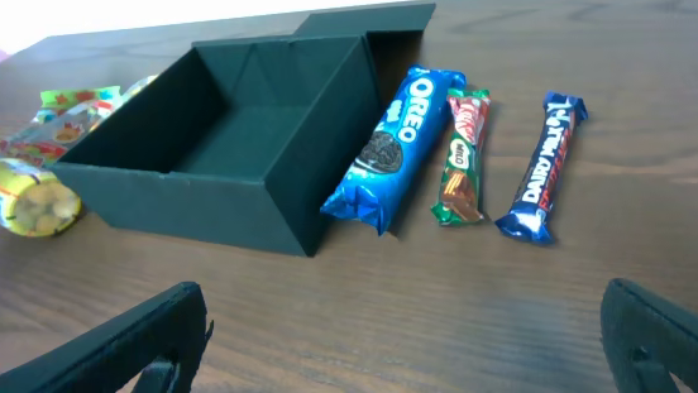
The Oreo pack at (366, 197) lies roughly 7 inches from the fingertips.
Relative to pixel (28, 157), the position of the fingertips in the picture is lower.
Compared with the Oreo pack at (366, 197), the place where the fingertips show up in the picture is lower.
